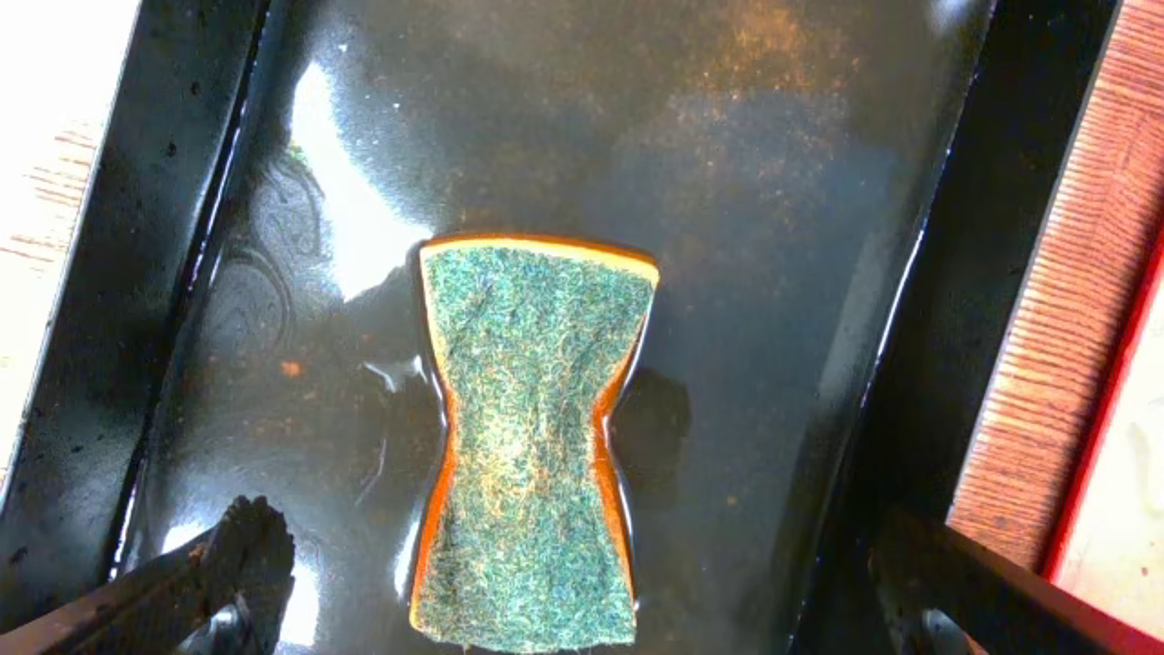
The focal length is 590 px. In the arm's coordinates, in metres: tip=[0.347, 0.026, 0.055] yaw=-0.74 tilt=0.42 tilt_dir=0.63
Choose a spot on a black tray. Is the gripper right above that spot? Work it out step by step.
Black tray: at (717, 133)
Spot straight below the gripper: (565, 474)
Error right in the image ≈ 0.041 m
Error up in the image ≈ 0.084 m
Image right, in the arm's axes = (cos(yaw), sin(yaw)) = (cos(-0.74), sin(-0.74)) = (0.738, -0.674)
Image up, in the arm's axes = (-sin(yaw), cos(yaw)) = (0.674, 0.738)
Move = error right × image right + error up × image up = 0.041 × (0.738, -0.674) + 0.084 × (0.674, 0.738) = (0.087, 0.034) m
Goal = tip + move = (0.347, 0.026) + (0.087, 0.034) = (0.434, 0.060) m
Length of the move = √(0.087² + 0.034²) = 0.093 m
Lined up (within 0.02 m)? 0.093 ≥ 0.02, so no
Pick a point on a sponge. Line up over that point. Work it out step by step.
Sponge: at (535, 299)
Spot straight below the gripper: (565, 474)
Error right in the image ≈ -0.007 m
Error up in the image ≈ 0.039 m
Image right, in the arm's axes = (cos(yaw), sin(yaw)) = (cos(-0.74), sin(-0.74)) = (0.738, -0.674)
Image up, in the arm's axes = (-sin(yaw), cos(yaw)) = (0.674, 0.738)
Move = error right × image right + error up × image up = -0.007 × (0.738, -0.674) + 0.039 × (0.674, 0.738) = (0.021, 0.034) m
Goal = tip + move = (0.347, 0.026) + (0.021, 0.034) = (0.368, 0.060) m
Length of the move = √(0.021² + 0.034²) = 0.040 m
Lined up already (within 0.02 m)? 0.040 ≥ 0.02, so no
